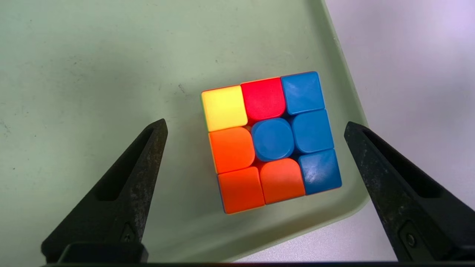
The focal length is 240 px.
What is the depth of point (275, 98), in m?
0.109
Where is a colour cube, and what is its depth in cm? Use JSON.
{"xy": [272, 142], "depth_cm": 10.7}
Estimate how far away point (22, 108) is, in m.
0.150
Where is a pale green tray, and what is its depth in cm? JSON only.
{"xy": [92, 73], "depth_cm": 15.5}
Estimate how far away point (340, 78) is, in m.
0.170
